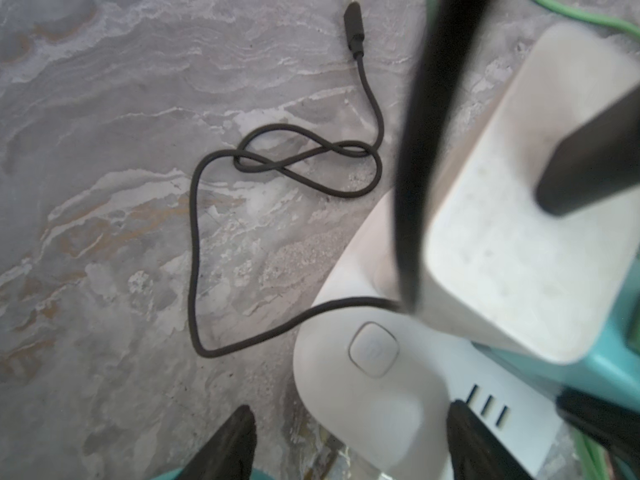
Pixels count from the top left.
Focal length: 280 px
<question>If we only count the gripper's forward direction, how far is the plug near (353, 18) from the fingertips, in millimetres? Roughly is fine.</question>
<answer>Roughly 113 mm.</answer>
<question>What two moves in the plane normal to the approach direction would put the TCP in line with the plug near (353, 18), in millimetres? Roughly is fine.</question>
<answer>4 mm to the right; 124 mm up.</answer>
